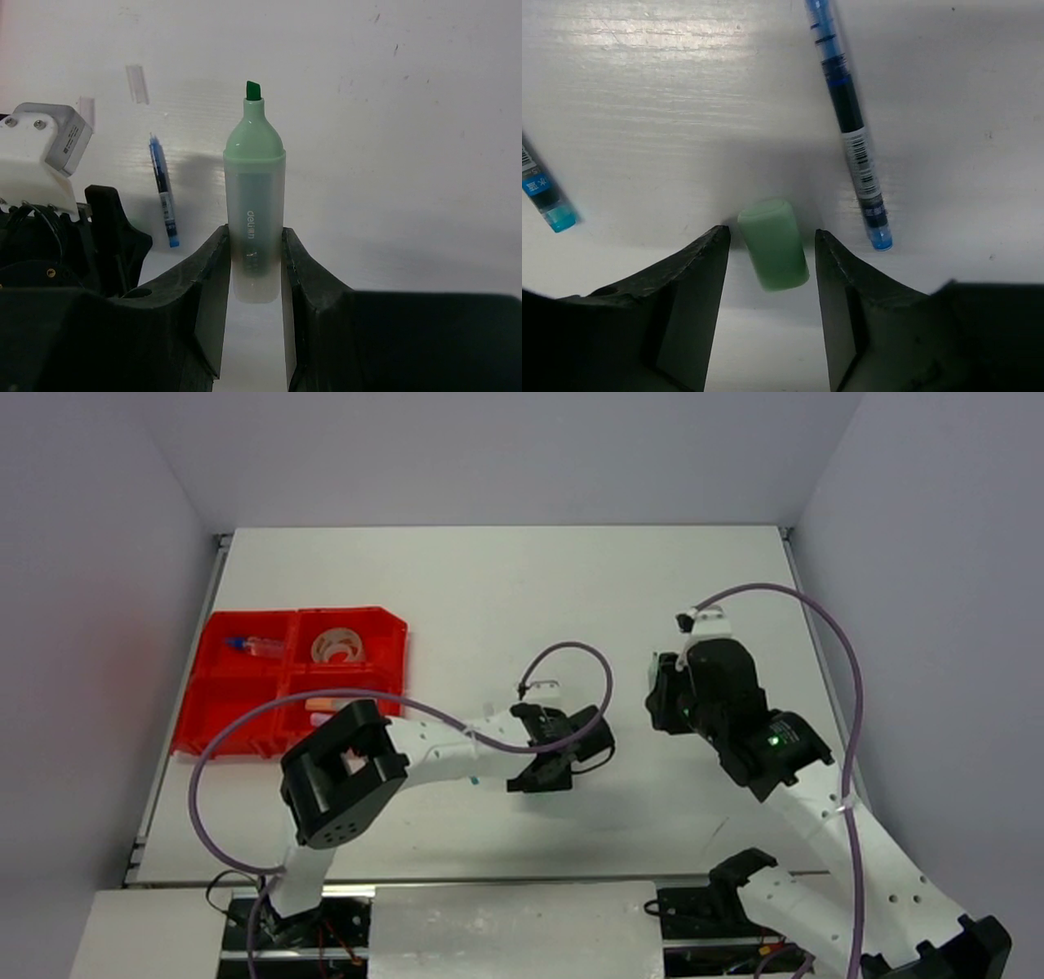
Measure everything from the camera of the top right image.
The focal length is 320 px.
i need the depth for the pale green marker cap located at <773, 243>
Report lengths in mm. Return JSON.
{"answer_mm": 133}

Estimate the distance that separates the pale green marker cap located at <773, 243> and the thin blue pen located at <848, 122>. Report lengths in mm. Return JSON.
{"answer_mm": 57}

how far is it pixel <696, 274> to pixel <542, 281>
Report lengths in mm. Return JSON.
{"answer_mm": 118}

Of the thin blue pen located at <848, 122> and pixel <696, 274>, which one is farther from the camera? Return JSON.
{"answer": "thin blue pen located at <848, 122>"}

